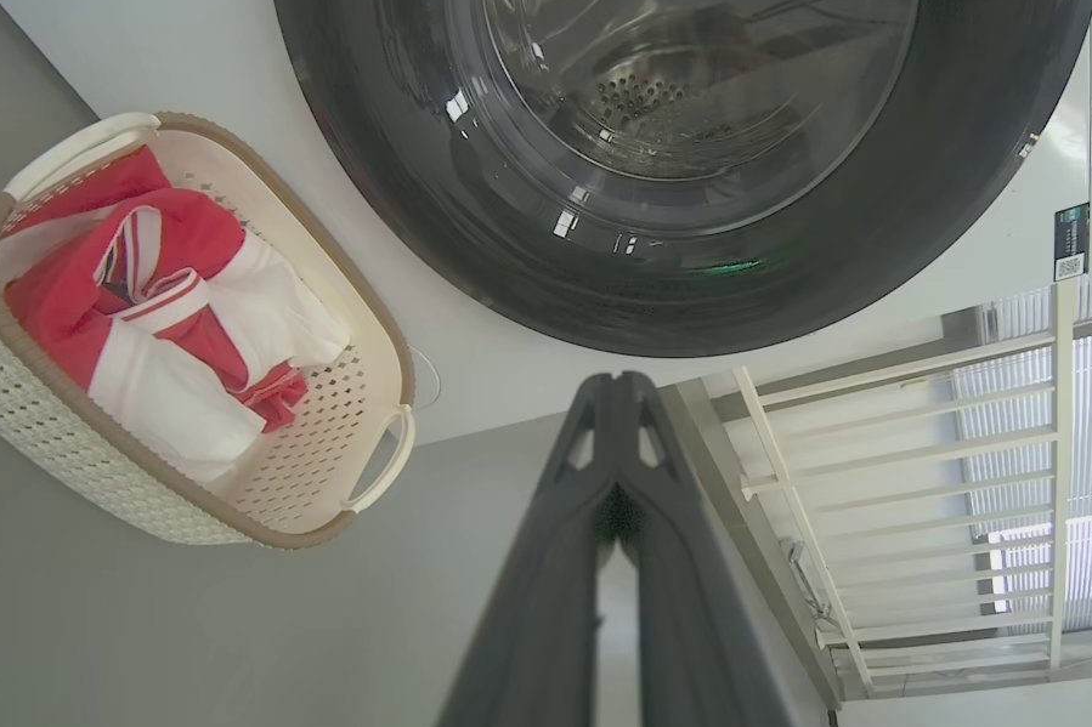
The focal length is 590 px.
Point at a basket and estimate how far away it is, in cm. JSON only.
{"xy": [282, 501], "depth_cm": 47.5}
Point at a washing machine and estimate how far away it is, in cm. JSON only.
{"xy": [697, 119], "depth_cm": 44.8}
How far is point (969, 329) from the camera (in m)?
1.70
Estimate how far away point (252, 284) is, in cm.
48.3
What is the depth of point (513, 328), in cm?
55.6
